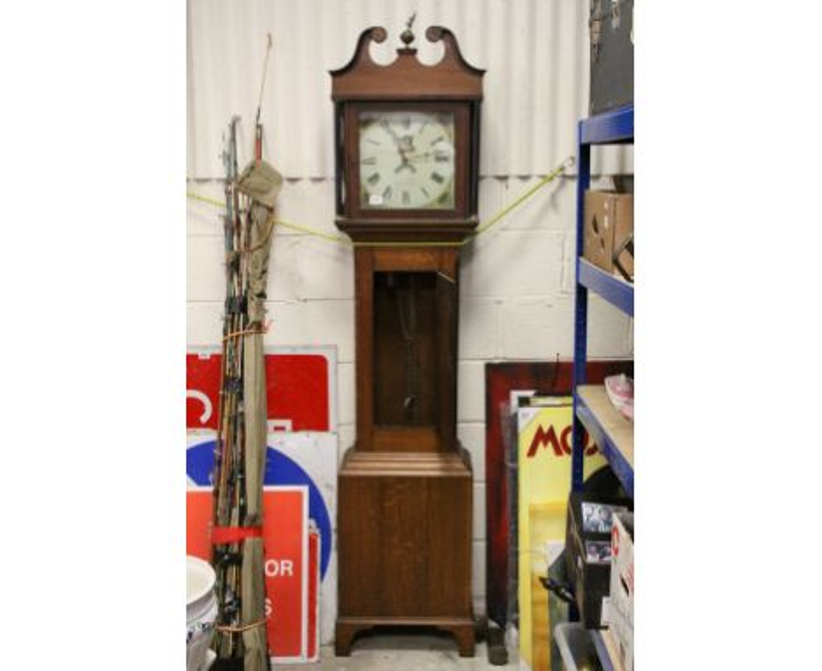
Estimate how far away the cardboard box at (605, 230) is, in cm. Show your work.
Edges: (608, 189), (608, 272)
True span ≈ 17.4 cm
Apparent span = 272 − 189 = 83 px
Focal length ≈ 970 px
Distance from the camera = focal length × true span ÷ apparent span = 970 × 17.4 ÷ 83 = 203.3 cm
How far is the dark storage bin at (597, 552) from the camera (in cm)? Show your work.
Edges: (618, 504), (585, 627)
True span ≈ 28.5 cm
Apparent span = √((618 − 585)² + (627 − 504)²) = 127 px
Distance from the camera = focal length × true span ÷ apparent span = 970 × 28.5 ÷ 127 = 217.7 cm
